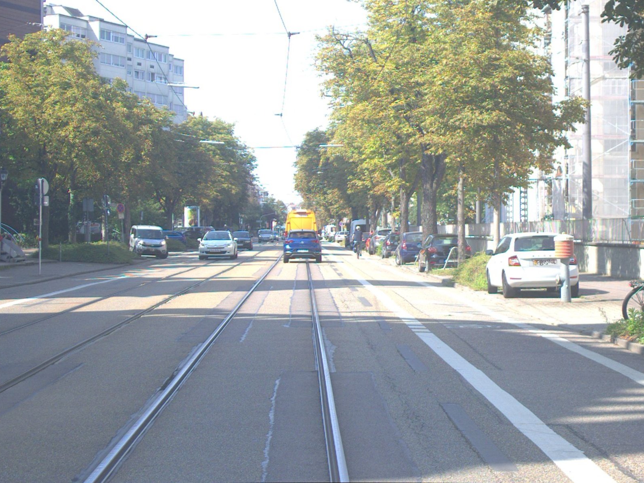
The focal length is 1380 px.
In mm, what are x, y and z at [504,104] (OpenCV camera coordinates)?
(4777, -3569, 36040)

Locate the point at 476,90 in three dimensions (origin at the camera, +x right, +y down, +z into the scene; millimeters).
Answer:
(4076, -3950, 36241)

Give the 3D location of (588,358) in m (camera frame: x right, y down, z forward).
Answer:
(3.17, 1.38, 16.40)

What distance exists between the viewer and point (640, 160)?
69756 millimetres

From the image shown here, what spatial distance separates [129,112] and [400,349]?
157ft

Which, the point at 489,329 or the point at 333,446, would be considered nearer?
the point at 333,446

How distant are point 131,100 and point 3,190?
37.3 feet

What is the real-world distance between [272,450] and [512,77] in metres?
27.4

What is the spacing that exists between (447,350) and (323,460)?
27.1 ft

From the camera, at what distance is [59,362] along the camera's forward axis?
15729mm

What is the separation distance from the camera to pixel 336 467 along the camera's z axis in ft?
29.0

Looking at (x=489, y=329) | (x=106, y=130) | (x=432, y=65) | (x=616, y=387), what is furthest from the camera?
(x=106, y=130)

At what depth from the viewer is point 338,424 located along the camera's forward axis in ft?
35.4

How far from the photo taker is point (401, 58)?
54678 mm

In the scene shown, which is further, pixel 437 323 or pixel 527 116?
pixel 527 116

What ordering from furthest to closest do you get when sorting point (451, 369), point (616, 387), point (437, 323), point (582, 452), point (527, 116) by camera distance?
point (527, 116) → point (437, 323) → point (451, 369) → point (616, 387) → point (582, 452)

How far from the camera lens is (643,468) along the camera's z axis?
882 cm

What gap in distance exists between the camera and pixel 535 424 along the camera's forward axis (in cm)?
1077

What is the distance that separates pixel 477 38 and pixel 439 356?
29358mm

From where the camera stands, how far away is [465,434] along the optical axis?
10243 mm

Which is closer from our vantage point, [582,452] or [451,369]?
[582,452]

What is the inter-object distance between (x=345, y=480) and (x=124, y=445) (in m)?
1.80

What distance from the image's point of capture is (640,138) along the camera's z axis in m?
69.8
